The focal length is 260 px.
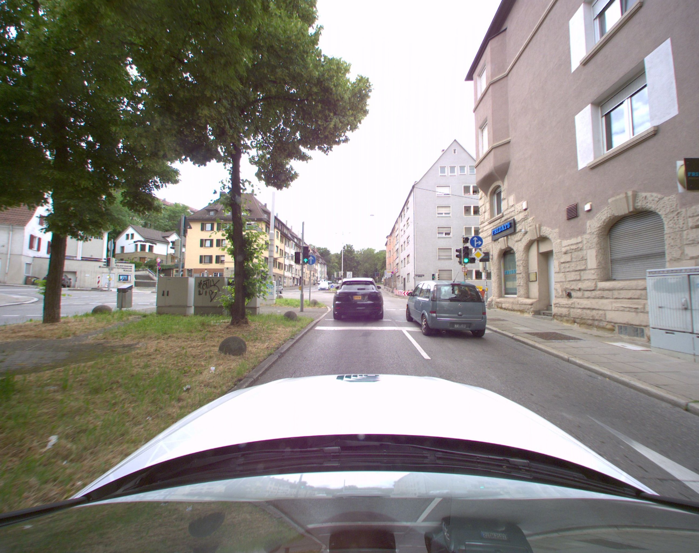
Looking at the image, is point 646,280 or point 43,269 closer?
point 646,280

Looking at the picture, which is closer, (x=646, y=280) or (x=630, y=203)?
(x=646, y=280)

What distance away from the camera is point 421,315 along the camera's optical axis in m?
7.90

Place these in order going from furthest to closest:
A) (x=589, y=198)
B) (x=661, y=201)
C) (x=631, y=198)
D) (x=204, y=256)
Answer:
1. (x=204, y=256)
2. (x=589, y=198)
3. (x=631, y=198)
4. (x=661, y=201)

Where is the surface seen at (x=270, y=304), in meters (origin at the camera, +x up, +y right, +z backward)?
(-1.68, -4.79, -14.95)

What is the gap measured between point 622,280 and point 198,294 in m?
13.0

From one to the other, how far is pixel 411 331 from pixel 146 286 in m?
43.1

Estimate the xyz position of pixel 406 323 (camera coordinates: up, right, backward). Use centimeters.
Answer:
(-169, 182, -919)

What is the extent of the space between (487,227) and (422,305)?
29.3 ft

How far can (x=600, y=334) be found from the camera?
277 inches

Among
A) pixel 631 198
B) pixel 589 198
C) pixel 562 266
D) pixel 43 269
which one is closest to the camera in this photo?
pixel 631 198

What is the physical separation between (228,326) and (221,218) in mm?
2770

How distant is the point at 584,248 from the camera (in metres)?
8.05

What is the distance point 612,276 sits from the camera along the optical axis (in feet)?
24.3

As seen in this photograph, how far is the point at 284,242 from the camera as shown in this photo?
6078 cm

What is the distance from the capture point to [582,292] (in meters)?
8.05

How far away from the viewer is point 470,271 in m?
34.0

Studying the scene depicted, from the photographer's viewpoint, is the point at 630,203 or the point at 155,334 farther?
the point at 630,203

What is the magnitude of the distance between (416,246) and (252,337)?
2951 centimetres

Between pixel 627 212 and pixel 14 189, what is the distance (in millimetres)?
14635

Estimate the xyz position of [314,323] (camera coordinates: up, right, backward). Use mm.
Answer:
(-1627, -1354, -8972)

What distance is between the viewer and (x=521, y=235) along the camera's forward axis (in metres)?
11.1

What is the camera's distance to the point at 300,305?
14863 millimetres
